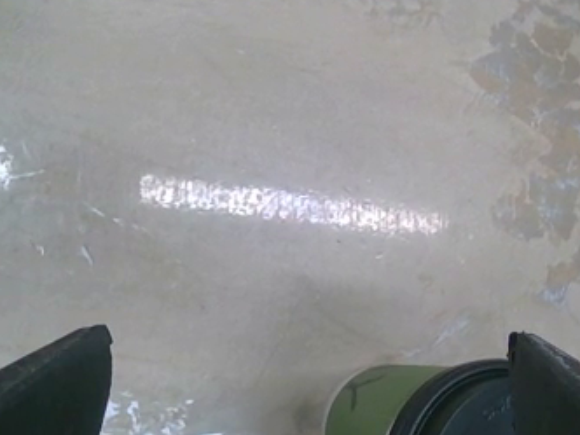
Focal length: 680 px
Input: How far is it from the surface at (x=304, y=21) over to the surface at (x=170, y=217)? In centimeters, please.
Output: 12.5 centimeters
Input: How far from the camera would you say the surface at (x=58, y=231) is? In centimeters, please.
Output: 31.5 centimeters
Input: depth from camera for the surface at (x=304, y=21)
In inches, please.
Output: 14.2 inches
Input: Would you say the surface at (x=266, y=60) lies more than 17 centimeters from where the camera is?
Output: yes
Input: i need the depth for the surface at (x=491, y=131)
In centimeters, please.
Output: 38.8 centimeters
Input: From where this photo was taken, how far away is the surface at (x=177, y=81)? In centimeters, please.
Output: 33.7 centimeters
